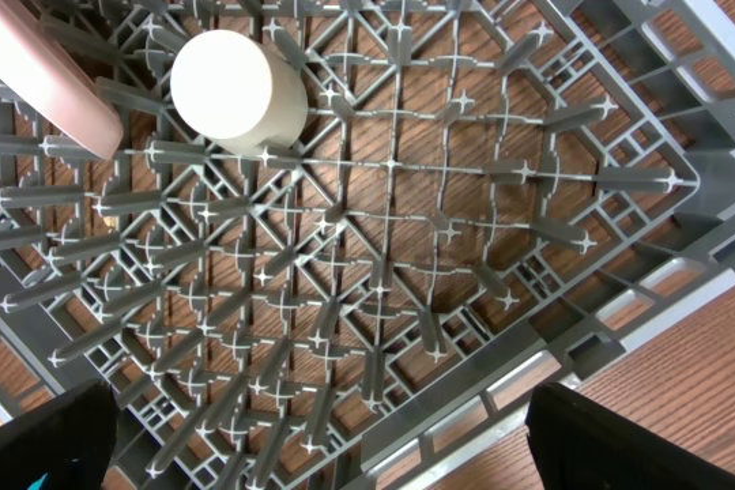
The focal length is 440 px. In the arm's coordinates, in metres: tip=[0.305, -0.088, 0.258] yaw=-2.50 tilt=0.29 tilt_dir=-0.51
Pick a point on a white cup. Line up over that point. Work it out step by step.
White cup: at (238, 95)
Going straight down, the gripper lands at: (363, 236)
Error right in the image ≈ -0.065 m
Error up in the image ≈ 0.090 m
Image right, in the arm's axes = (cos(yaw), sin(yaw)) = (cos(-2.50), sin(-2.50)) = (-0.801, -0.598)
Image up, in the arm's axes = (-sin(yaw), cos(yaw)) = (0.598, -0.801)
Move = error right × image right + error up × image up = -0.065 × (-0.801, -0.598) + 0.090 × (0.598, -0.801) = (0.106, -0.033) m
New position = tip + move = (0.305, -0.088) + (0.106, -0.033) = (0.411, -0.121) m
Length of the move = √(0.106² + (-0.033)²) = 0.111 m
Lined up already (within 0.02 m)? 0.111 ≥ 0.02, so no
